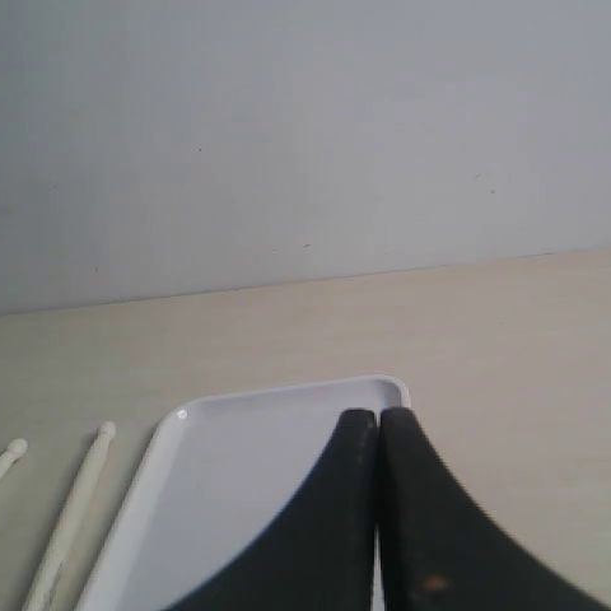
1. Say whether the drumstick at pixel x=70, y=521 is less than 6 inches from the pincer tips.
nope
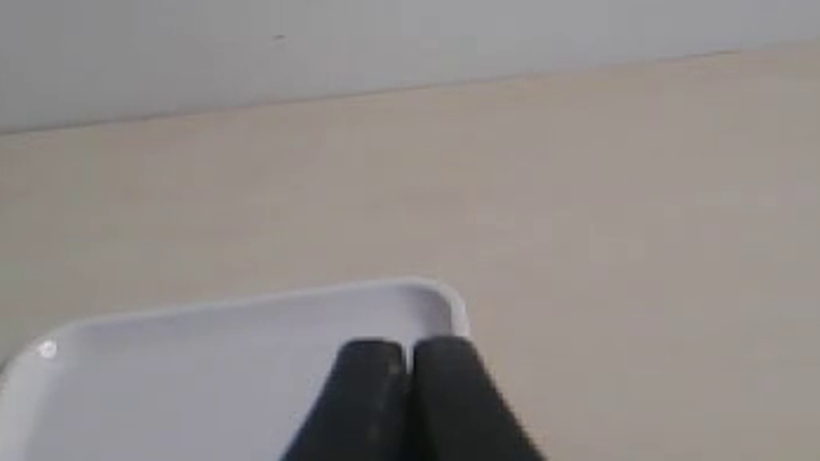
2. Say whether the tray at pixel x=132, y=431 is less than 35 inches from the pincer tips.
yep
